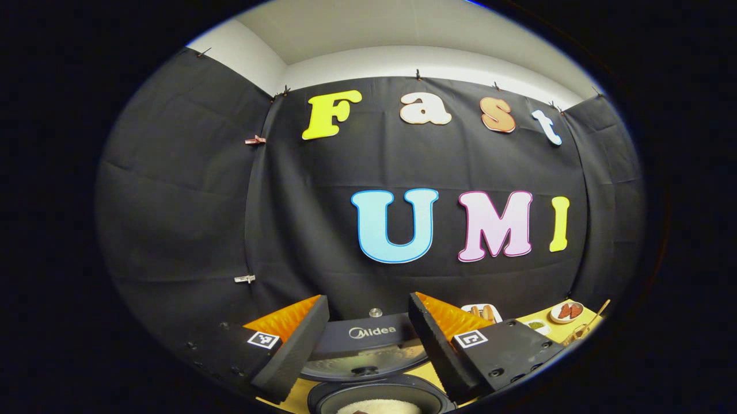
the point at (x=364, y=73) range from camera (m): 0.78
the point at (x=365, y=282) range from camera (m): 0.65
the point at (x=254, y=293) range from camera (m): 0.64
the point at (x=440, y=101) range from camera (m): 0.69
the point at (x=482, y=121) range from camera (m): 0.64
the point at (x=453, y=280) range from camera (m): 0.59
